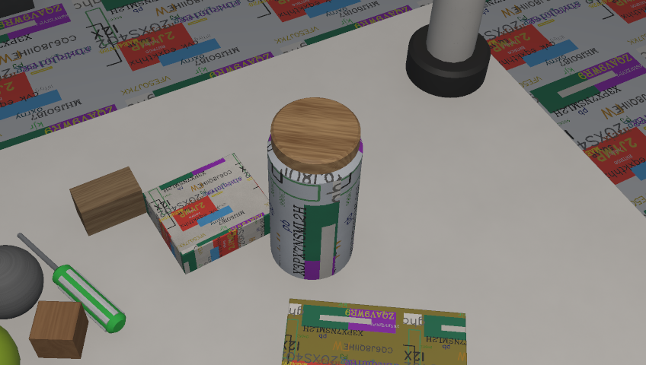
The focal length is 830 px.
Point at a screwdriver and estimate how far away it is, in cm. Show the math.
Position in the image: (83, 293)
Edges: (60, 290), (78, 271)
Size in the image = √((78 - 60)² + (290 - 271)²) = 26 px
Physical size ≈ 2.0 cm
Depth = focal length · physical size / size in the image = 830 · 2.0 / 26 = 63.8 cm
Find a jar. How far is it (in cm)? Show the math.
Position in the image: (313, 186)
Edges: (269, 188), (358, 188)
Size in the image = 358 - 269 = 89 px
Physical size ≈ 6.5 cm
Depth = focal length · physical size / size in the image = 830 · 6.5 / 89 = 60.6 cm
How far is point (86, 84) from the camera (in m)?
1.90
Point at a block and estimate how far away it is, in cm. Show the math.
Position in the image: (59, 329)
Edges: (58, 357), (59, 301)
Size in the image = √((59 - 58)² + (357 - 301)²) = 56 px
Physical size ≈ 4.2 cm
Depth = focal length · physical size / size in the image = 830 · 4.2 / 56 = 62.2 cm
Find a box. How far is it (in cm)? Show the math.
Position in the image: (209, 212)
Edges: (161, 235), (259, 187)
Size in the image = √((259 - 161)² + (235 - 187)²) = 109 px
Physical size ≈ 9.1 cm
Depth = focal length · physical size / size in the image = 830 · 9.1 / 109 = 69.3 cm
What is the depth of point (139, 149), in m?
0.76
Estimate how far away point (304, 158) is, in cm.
56.4
